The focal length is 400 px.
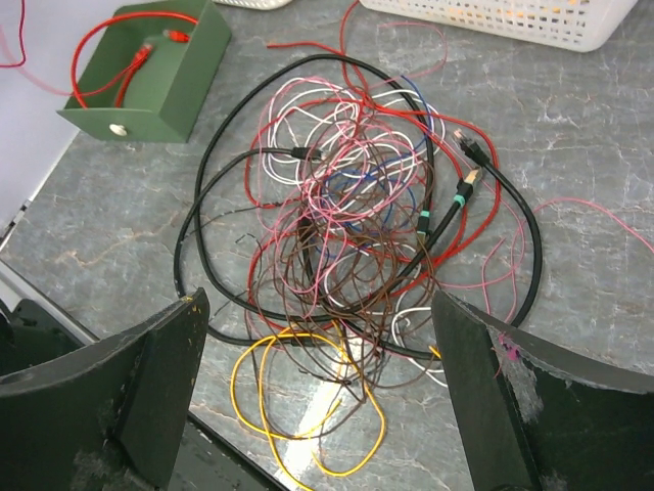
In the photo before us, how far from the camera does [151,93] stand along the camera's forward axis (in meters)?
0.587

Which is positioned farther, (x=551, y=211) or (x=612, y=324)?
(x=551, y=211)

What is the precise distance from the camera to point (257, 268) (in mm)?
420

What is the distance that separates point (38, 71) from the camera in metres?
0.618

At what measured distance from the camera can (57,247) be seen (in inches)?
21.31

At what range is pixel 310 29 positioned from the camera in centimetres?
52.2

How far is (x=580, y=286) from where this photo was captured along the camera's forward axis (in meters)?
0.314

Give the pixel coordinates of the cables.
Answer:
[347,205]

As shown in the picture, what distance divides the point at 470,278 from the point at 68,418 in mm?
324

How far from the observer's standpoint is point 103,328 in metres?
0.464

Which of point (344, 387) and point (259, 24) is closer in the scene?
point (344, 387)

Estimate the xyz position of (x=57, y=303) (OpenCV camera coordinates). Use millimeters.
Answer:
(-341, 72, 503)

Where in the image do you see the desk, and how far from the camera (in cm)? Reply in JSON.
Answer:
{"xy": [603, 133], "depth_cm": 34.9}

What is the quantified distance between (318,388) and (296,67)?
1.263ft

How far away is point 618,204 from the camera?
32.6 centimetres

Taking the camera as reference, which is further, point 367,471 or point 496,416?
point 367,471

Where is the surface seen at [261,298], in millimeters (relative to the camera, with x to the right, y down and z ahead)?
(-65, 52, 406)

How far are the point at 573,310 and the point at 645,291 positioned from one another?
0.051 m

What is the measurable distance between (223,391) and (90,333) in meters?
0.200
